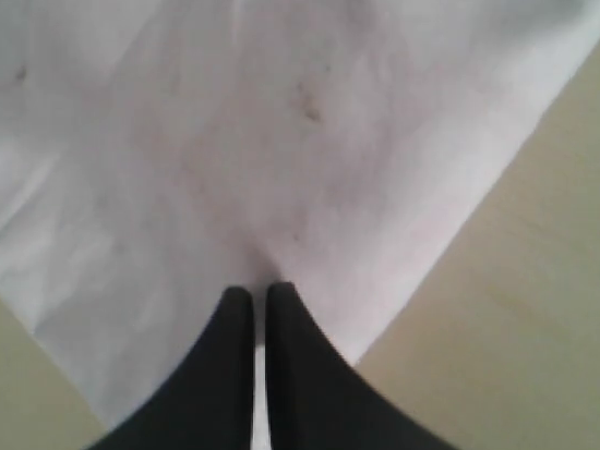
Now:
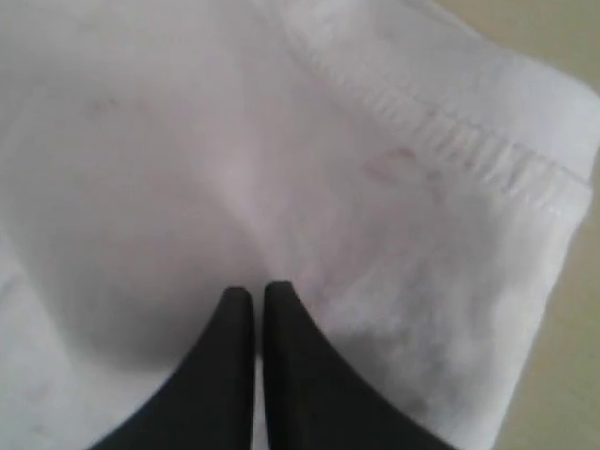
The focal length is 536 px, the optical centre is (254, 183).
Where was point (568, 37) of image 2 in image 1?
out of view
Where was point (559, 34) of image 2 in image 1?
out of view
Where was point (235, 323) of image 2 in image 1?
on the gripper
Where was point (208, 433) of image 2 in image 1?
on the gripper
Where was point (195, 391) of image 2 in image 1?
on the gripper
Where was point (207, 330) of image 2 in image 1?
on the gripper
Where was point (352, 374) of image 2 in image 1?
on the gripper
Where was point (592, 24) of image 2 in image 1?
out of view
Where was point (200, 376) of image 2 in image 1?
on the gripper
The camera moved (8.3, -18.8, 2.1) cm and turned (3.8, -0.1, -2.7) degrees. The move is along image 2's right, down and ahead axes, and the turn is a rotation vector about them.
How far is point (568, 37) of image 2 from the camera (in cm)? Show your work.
Match in image 1: out of view, so can't triangulate
Depth ≈ 12.9 cm
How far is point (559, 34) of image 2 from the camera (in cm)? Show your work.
Match in image 1: out of view, so can't triangulate
Depth ≈ 13.0 cm
